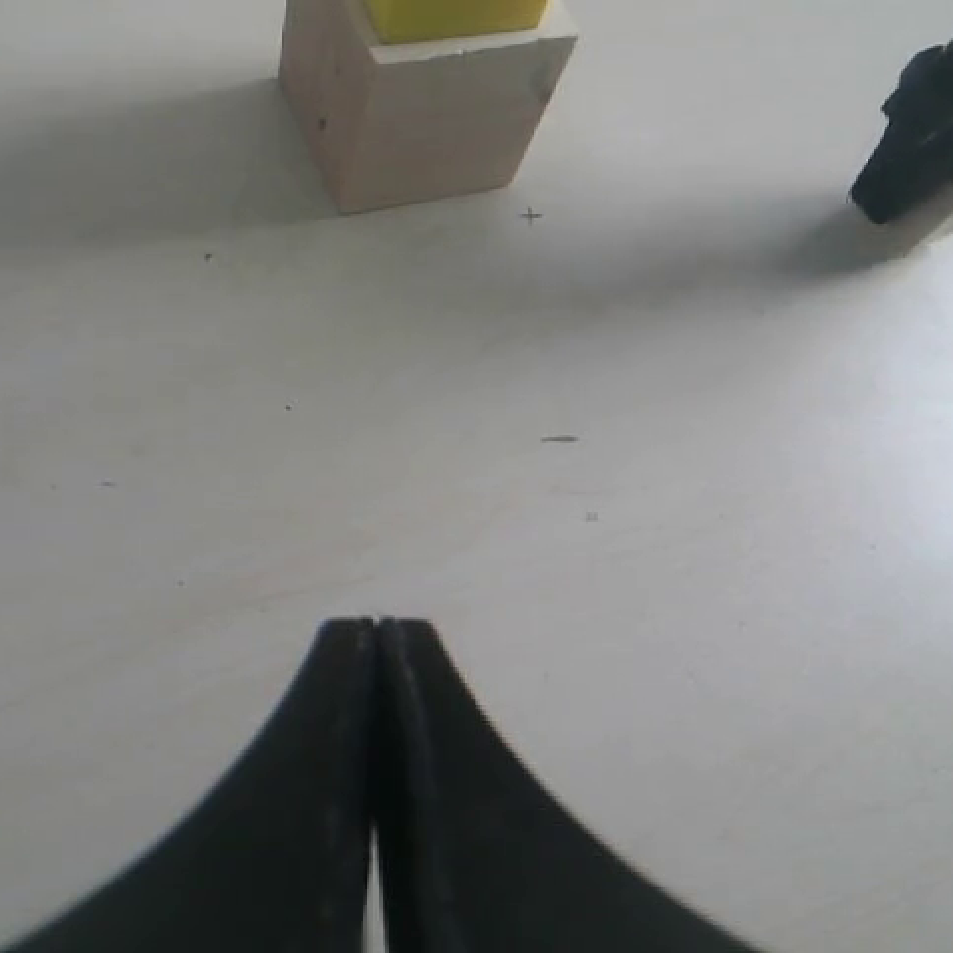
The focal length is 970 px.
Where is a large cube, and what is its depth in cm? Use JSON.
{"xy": [411, 120], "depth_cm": 35.7}
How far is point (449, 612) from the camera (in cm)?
32.5
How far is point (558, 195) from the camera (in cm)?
41.9
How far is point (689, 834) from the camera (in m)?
0.31
